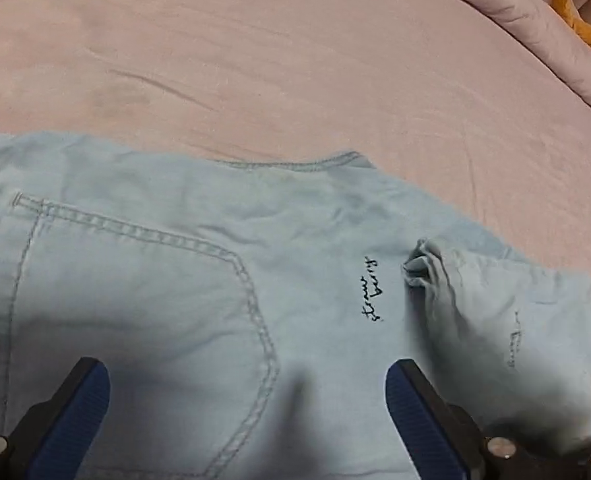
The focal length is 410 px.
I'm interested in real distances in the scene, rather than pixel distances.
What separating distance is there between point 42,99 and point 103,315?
127 mm

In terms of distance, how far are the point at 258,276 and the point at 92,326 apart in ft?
0.236

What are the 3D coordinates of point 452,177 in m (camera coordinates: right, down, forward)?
(0.117, -0.047, 0.284)

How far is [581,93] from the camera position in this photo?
63.0 centimetres

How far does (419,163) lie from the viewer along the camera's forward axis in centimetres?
27.3

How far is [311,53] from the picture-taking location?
280 mm

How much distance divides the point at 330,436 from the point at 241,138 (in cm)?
15.7

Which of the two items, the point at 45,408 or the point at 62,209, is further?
the point at 62,209

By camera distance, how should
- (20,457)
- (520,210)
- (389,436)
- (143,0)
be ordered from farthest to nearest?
(520,210) > (143,0) > (389,436) > (20,457)

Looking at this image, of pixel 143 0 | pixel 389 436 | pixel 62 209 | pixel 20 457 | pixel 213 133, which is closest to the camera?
pixel 20 457

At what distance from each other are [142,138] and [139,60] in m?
0.062

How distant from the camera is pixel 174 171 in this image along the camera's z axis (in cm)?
17.1

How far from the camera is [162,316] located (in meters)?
0.143

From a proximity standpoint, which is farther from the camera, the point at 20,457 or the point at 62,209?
the point at 62,209

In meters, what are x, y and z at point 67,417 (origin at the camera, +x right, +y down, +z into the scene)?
(-0.051, 0.041, 0.075)

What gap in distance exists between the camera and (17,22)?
0.615 ft

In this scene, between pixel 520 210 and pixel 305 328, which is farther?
pixel 520 210

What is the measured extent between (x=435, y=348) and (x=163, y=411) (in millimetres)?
137

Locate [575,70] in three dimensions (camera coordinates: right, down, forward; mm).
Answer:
(554, -329, 599)

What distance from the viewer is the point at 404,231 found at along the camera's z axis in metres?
0.214

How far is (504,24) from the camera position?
1.829 feet

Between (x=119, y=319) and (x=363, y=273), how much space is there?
4.67 inches

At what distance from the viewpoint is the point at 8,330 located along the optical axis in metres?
0.111
